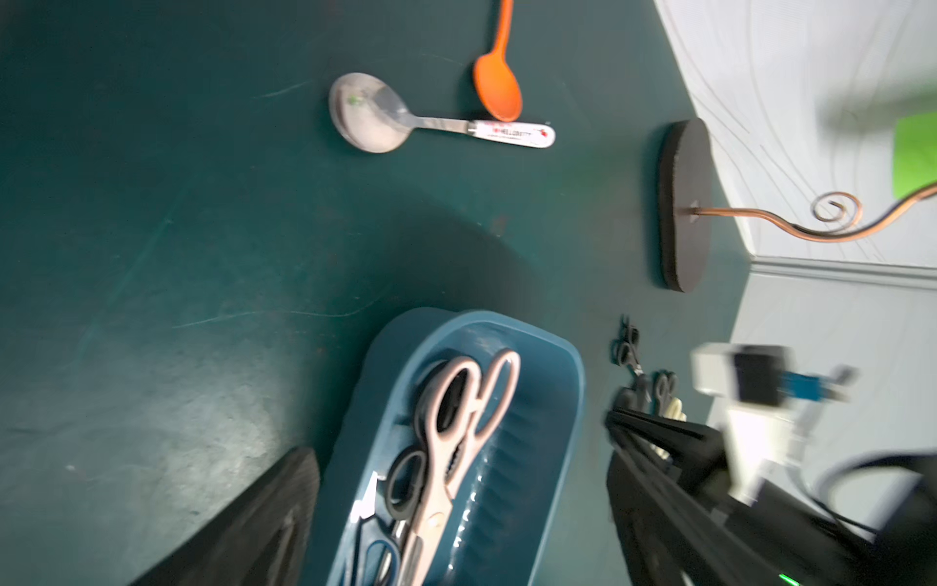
Vertical offset of the steel spoon near (x=369, y=113) w.r.t. gripper axis, end-effector frame.
Answer: 8.5 cm up.
Distance between end-effector fingertips and the orange plastic spoon near (x=496, y=86)?
Answer: 21.9 cm.
Which way must you shift to be aligned with the steel spoon near (x=369, y=113): left or right?
Answer: Left.
How far must I push the gripper forward so the fingertips line up with the steel spoon near (x=369, y=113)?
Answer: 12.5 cm.
